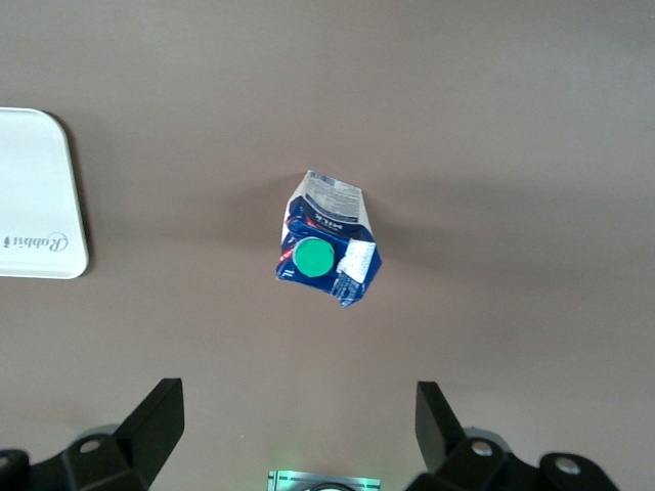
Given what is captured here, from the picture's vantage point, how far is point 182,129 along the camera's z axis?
475 mm

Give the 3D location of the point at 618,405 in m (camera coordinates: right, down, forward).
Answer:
(0.452, 0.249, 0.614)

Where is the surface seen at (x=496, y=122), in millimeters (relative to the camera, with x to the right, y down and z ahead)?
(197, -148, 466)

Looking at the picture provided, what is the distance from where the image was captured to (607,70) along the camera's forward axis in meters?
0.44

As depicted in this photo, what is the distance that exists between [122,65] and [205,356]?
15.82 inches

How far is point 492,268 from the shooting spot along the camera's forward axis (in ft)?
1.75

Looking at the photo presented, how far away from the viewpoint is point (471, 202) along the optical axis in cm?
50.1

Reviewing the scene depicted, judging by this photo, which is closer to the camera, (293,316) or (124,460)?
(124,460)

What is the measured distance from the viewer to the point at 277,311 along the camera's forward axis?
56.3 centimetres

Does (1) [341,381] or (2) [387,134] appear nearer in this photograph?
(2) [387,134]

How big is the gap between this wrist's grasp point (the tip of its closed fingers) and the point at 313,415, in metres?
0.51

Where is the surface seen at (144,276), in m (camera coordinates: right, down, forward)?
(-0.257, 0.041, 0.546)

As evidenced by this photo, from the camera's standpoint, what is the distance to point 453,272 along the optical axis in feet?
1.76

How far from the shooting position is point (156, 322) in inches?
22.52

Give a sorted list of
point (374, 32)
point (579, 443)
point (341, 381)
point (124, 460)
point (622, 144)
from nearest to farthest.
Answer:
1. point (124, 460)
2. point (374, 32)
3. point (622, 144)
4. point (341, 381)
5. point (579, 443)

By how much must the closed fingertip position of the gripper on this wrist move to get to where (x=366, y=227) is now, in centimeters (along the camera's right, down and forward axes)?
(4.9, -8.0, 24.5)

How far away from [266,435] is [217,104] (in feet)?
1.68

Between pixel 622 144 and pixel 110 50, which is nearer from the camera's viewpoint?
pixel 110 50

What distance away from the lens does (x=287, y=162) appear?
0.49 meters

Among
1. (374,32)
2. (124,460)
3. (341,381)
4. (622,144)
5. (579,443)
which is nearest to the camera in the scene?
(124,460)

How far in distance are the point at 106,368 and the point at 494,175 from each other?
2.045 ft

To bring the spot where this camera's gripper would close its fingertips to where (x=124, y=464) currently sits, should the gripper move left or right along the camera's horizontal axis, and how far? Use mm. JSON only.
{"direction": "left", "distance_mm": 44}

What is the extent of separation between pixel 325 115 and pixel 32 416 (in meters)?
0.67

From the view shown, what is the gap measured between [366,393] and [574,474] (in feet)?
1.80

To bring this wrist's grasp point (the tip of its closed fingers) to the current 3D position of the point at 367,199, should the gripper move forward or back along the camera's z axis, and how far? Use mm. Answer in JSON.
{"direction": "forward", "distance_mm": 339}

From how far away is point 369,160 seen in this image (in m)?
0.48

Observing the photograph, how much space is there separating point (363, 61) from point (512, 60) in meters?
0.17
